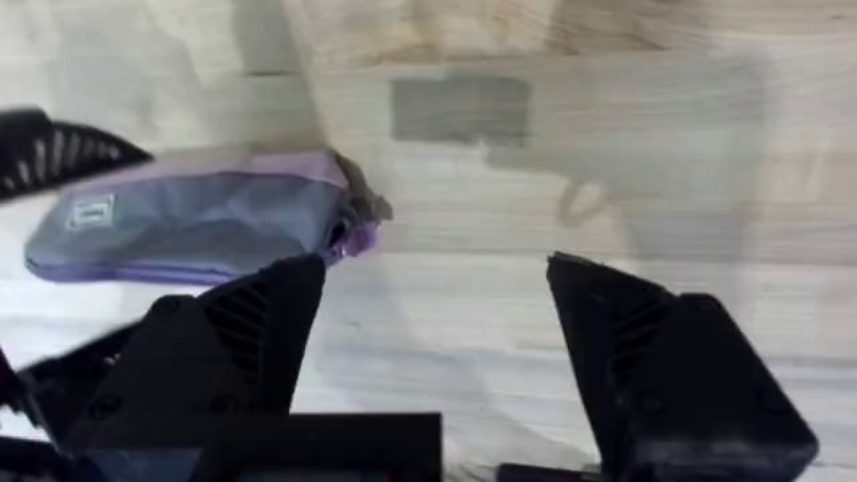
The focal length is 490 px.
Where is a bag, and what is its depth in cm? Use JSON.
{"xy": [182, 222], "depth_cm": 29.8}
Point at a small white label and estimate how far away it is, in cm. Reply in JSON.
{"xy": [90, 214], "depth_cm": 32.9}
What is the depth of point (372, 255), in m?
0.371
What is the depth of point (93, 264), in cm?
30.4
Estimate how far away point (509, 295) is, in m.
0.366
